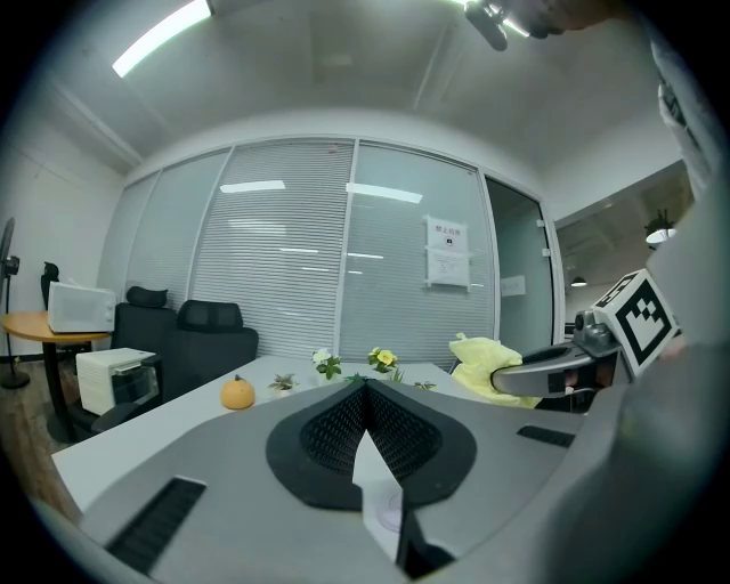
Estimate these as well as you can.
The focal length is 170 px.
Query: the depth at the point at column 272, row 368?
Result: Approximately 721 millimeters.
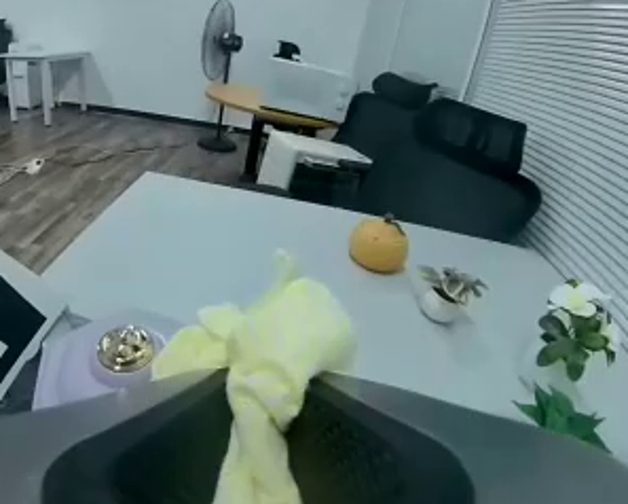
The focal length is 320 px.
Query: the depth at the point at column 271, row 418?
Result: Approximately 100 millimeters.
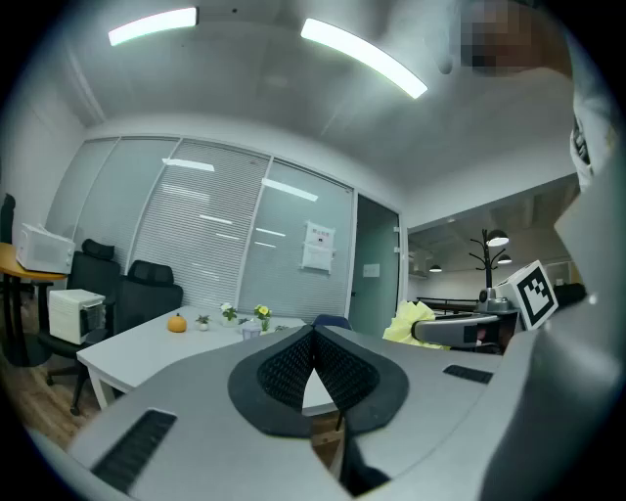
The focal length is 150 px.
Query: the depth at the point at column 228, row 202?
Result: Approximately 1288 millimeters.
